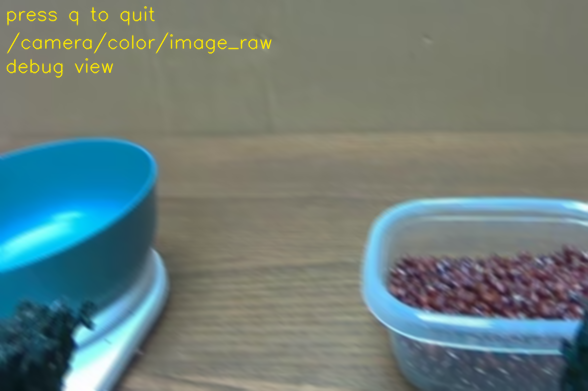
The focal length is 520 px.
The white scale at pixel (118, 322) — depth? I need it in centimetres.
Looks like 32.9cm.

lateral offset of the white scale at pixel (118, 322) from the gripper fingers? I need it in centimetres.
It comes to 13.5cm to the left.

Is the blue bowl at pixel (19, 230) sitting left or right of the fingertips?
Left, judging by the image.

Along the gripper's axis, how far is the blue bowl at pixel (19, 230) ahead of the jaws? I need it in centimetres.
Approx. 25.7cm.

